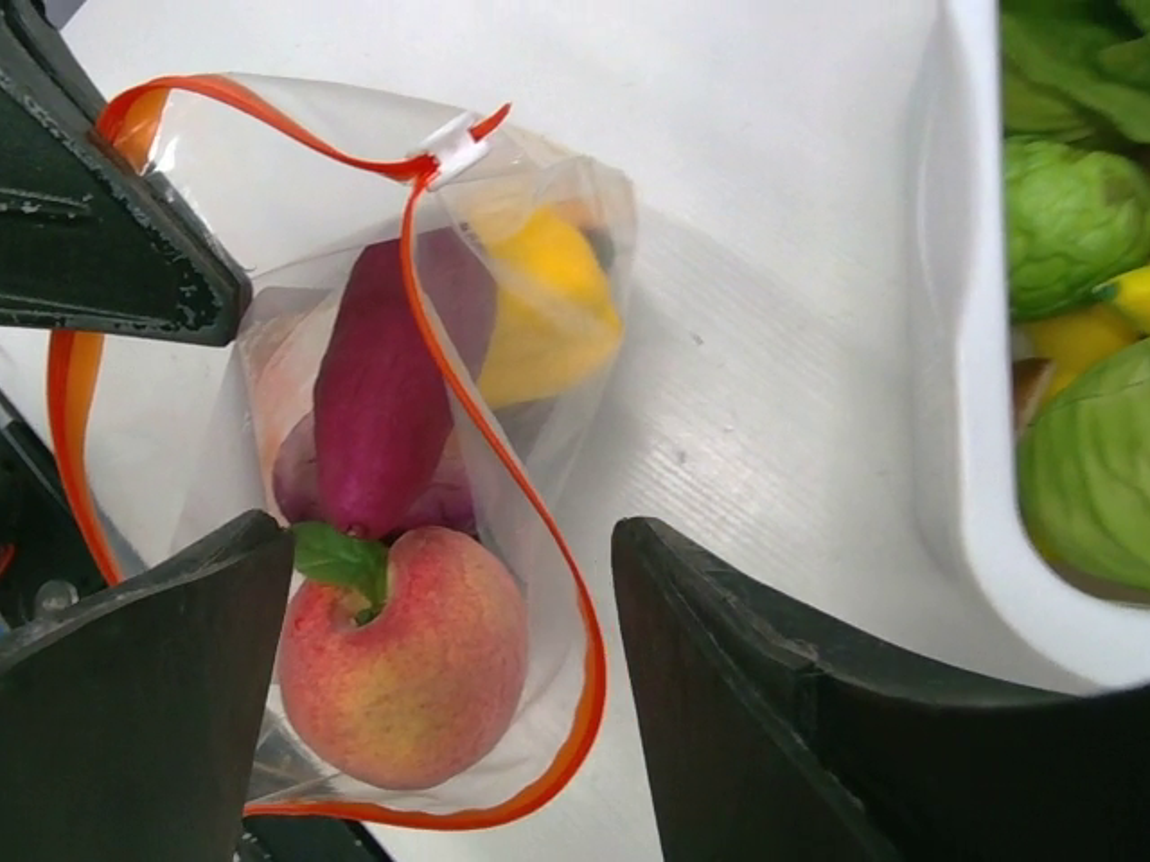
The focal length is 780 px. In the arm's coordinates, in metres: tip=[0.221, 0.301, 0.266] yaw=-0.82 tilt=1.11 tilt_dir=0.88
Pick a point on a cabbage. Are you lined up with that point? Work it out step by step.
Cabbage: pixel (1125, 440)
Going straight down, the gripper lands at: (587, 570)
Gap right in the picture ≈ 0.177 m
Gap up in the picture ≈ 0.032 m
Picture right, in the arm's axes = (cos(yaw), sin(yaw)) = (cos(-0.82), sin(-0.82)) = (0.682, -0.731)
Picture up, in the arm's axes = (-sin(yaw), cos(yaw)) = (0.731, 0.682)
Move = gap right * picture right + gap up * picture up = 0.177 * (0.682, -0.731) + 0.032 * (0.731, 0.682) = (0.144, -0.108) m
Goal = tip + move = (0.221, 0.301) + (0.144, -0.108) = (0.365, 0.193) m
Length of the move = sqrt(0.144^2 + (-0.108)^2) = 0.180 m
Lined up (within 0.02 m)? 0.180 >= 0.02, so no
